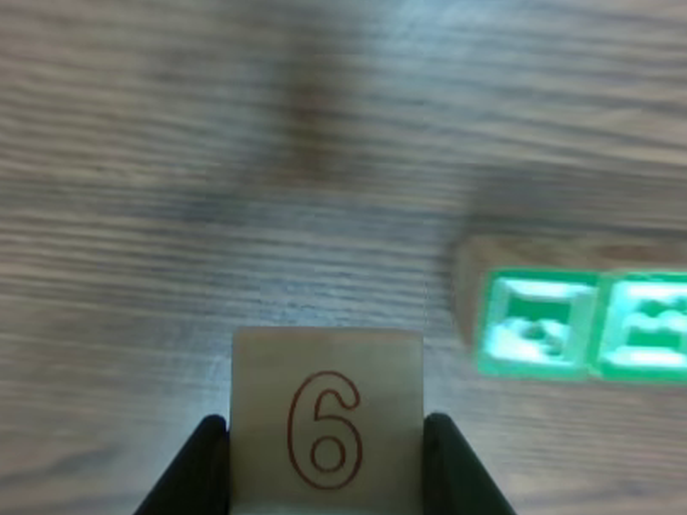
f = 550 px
Which of these two is further from the camera: point (x=114, y=473), point (x=128, y=249)? Reply in plain English.
My answer is point (x=114, y=473).

Depth to point (x=376, y=203), please. (Unit: centimetres) Reply in plain English.
Around 15.9 centimeters.

Between point (x=206, y=262) and point (x=114, y=473), how far is it, in centimetres? Reply in plain English.
They're about 8.5 centimeters apart.

depth from camera for point (x=19, y=427)
(Unit: centimetres) Reply in plain English.
About 18.0 centimeters.

Roughly how far is point (x=376, y=203) from point (x=128, y=249) in the actual scene, in centimetres? Reply in plain English.
The distance is about 7.5 centimeters.

Can you tell how far point (x=301, y=271) is from the camera, in centimetres? Reply in plain English.
That's 16.5 centimeters.

Quick one: depth of point (x=206, y=262), in centimetres? Reply in plain English.
It's 16.3 centimeters away.

